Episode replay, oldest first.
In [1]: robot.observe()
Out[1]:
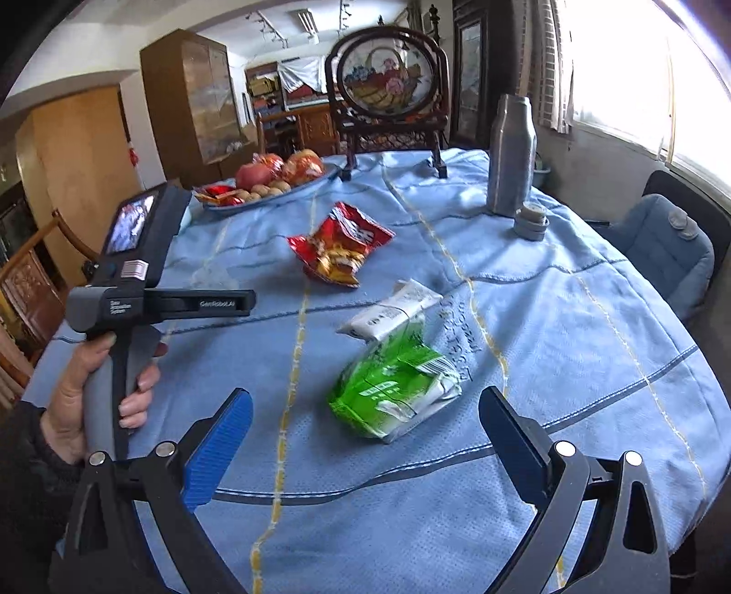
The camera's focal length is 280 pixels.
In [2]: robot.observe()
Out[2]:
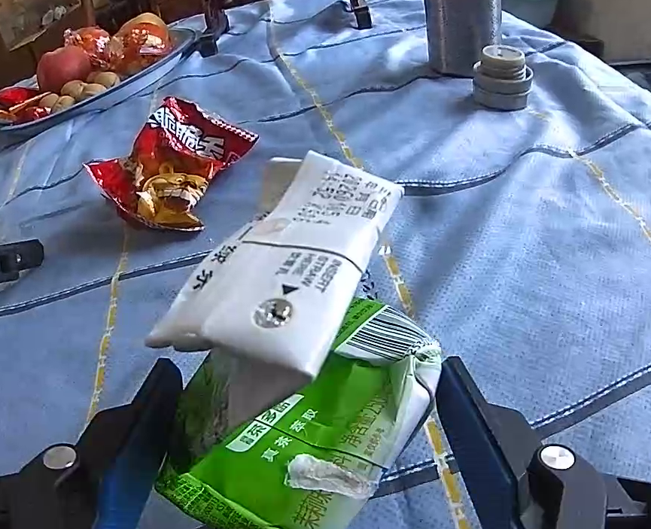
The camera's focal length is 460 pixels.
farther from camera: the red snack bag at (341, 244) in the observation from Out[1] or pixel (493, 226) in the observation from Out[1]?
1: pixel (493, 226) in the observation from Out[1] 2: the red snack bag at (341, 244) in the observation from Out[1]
1: pixel (493, 226) in the observation from Out[1]
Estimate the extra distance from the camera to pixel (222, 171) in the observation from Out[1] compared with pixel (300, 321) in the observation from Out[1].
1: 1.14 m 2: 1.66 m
2: 1.66 m
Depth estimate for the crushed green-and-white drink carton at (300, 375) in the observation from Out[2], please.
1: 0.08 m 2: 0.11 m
1: 0.08 m
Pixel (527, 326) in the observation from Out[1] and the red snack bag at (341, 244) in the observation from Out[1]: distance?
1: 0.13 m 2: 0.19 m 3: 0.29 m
2: 0.19 m
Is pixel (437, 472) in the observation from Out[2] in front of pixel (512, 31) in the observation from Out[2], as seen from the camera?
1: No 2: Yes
2: Yes
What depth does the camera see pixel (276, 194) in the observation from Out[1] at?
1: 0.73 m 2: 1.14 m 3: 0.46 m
3: 0.46 m
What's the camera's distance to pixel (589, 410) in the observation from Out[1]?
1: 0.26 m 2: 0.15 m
2: 0.15 m
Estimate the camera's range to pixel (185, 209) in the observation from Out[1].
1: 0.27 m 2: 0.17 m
2: 0.17 m
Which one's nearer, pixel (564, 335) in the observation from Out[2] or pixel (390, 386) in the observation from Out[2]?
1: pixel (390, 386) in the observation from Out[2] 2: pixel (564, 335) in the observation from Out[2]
1: pixel (390, 386) in the observation from Out[2]
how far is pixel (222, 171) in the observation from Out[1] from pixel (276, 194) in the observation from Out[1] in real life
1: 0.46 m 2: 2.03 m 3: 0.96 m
2: 2.03 m
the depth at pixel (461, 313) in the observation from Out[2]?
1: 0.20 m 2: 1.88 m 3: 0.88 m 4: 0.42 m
1: 0.20 m
